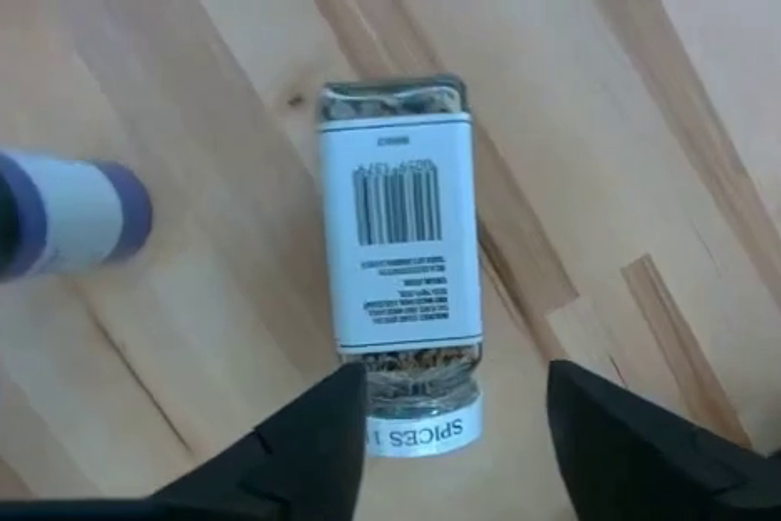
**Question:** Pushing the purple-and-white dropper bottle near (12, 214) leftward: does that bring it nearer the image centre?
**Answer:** no

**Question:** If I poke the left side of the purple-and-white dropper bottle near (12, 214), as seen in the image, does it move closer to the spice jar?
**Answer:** yes

